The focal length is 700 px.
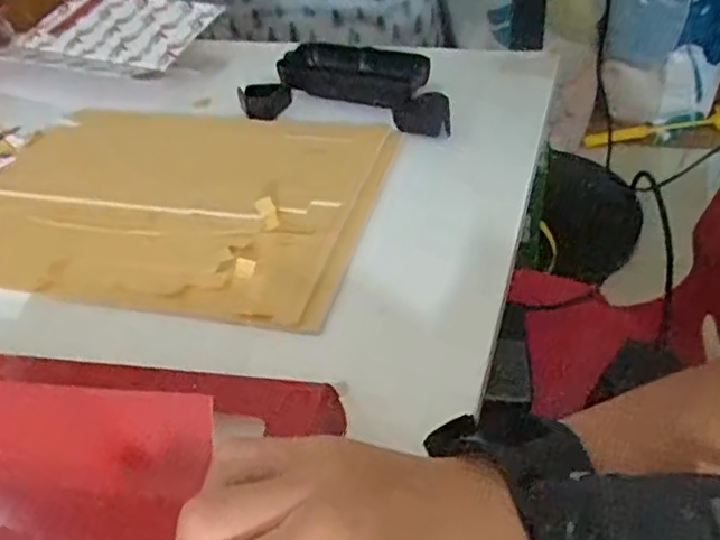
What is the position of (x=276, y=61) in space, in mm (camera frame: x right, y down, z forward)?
(-64, -158, 530)

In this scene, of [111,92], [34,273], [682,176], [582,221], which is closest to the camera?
[34,273]

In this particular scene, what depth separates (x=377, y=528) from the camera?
0.193 m

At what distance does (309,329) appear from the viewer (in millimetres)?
337

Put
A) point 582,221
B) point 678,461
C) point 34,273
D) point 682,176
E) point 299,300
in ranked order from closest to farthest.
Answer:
point 678,461 < point 299,300 < point 34,273 < point 582,221 < point 682,176

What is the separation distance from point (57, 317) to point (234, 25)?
3.750ft

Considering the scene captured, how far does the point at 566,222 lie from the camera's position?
124.8 cm

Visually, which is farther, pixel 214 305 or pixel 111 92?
pixel 111 92

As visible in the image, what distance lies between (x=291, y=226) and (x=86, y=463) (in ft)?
0.582

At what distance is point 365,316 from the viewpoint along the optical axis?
1.116 ft

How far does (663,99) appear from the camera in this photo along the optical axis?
4.906 ft

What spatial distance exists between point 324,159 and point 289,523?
11.32 inches

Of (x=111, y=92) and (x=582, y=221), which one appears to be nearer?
(x=111, y=92)

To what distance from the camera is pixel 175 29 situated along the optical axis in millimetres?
561

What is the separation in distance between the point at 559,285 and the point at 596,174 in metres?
0.552

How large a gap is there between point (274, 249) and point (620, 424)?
200 mm

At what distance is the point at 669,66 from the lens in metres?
1.445

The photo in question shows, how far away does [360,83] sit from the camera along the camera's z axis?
0.519 m

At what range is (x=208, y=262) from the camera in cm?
37.6

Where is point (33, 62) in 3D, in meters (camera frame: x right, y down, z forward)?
(-0.260, -0.165, 0.556)

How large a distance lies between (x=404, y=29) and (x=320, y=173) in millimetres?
1081

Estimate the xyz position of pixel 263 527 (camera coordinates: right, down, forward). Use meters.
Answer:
(-0.026, 0.070, 0.190)

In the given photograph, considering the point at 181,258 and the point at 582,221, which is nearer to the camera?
the point at 181,258
